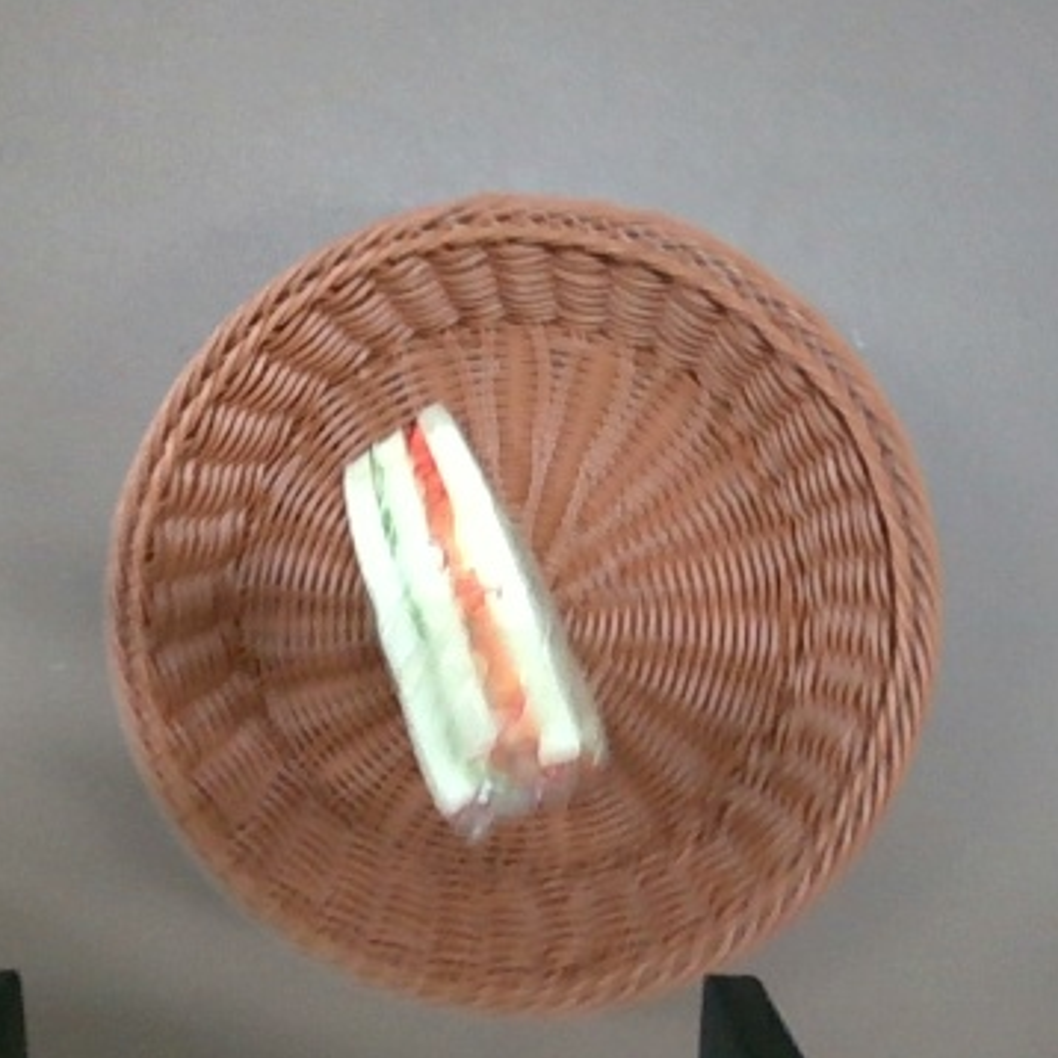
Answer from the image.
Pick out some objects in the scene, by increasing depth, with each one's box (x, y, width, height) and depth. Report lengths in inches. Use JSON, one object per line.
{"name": "wrapped sandwich", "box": [343, 408, 263, 431], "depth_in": 13.6}
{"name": "round wicker basket", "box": [109, 195, 828, 816], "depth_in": 17.0}

